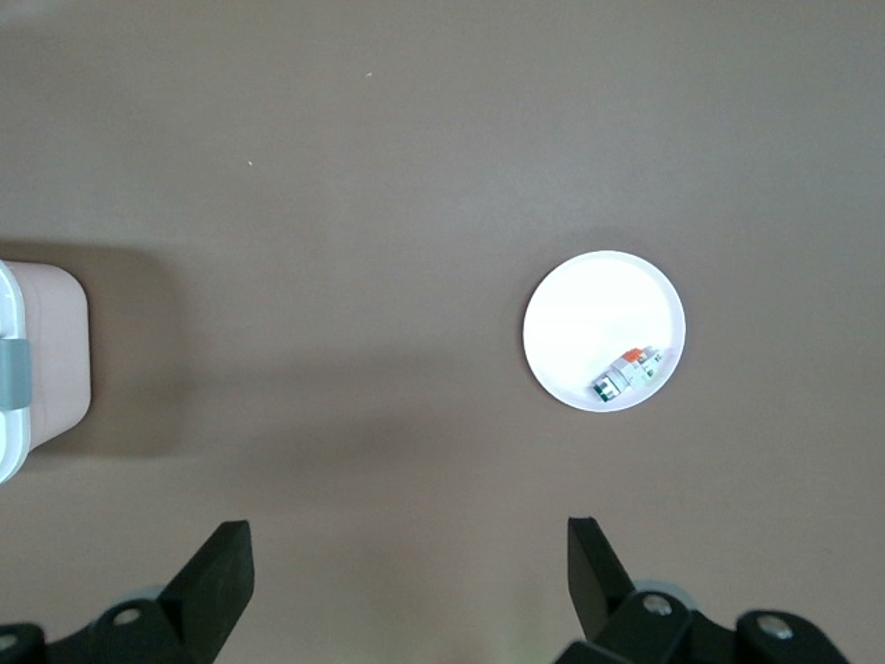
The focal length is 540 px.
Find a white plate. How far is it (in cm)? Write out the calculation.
Location: (581, 332)
Edges: (522, 331), (685, 331)
Size in the image = 685 - 522 = 163 px
Physical size ≈ 18.6 cm
Depth = focal length × physical size / size in the image = 540 × 18.6 / 163 = 61.6 cm
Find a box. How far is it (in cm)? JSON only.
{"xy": [35, 365], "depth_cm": 51.0}
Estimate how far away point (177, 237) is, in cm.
61.4
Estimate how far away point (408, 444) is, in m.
0.64
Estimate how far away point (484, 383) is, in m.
0.63
